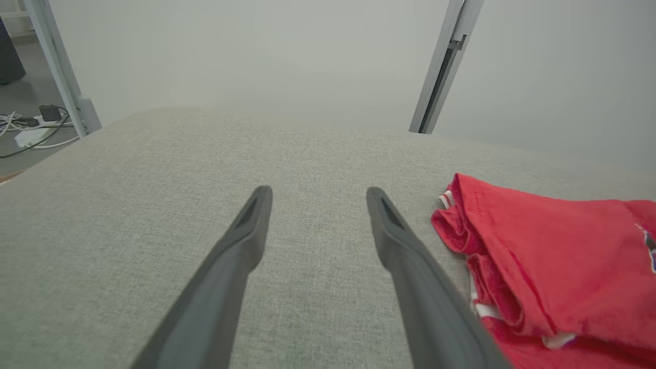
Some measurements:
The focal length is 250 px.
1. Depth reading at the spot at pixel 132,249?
about 18 centimetres
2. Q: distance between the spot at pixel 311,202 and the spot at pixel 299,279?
about 8 centimetres
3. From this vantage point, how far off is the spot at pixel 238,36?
about 62 centimetres
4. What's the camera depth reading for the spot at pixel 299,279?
about 17 centimetres
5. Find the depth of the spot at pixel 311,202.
about 23 centimetres
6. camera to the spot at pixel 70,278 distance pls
about 16 centimetres
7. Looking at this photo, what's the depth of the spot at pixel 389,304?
about 16 centimetres
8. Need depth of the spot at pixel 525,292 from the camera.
about 14 centimetres
